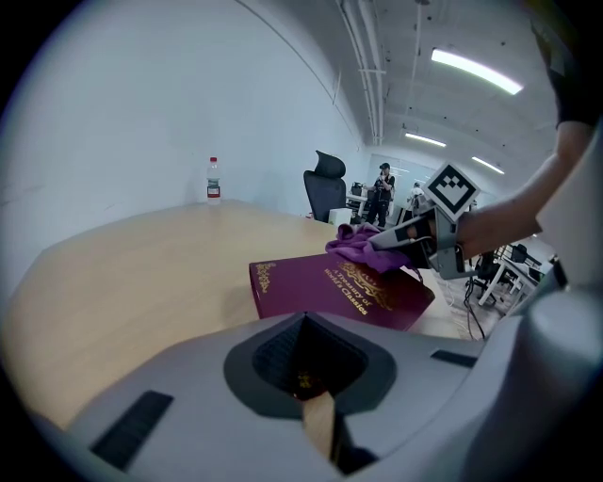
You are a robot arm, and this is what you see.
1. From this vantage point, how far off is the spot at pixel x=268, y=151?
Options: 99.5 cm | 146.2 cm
99.5 cm
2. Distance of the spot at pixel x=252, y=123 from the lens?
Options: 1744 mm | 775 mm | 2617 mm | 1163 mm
775 mm
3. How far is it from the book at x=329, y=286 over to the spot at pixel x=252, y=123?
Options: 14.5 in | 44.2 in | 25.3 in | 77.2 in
44.2 in
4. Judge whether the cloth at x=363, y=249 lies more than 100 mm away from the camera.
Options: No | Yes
Yes
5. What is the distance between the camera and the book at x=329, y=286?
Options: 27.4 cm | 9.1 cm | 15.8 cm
15.8 cm
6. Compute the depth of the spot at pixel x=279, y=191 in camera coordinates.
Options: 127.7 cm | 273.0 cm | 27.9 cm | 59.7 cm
127.7 cm
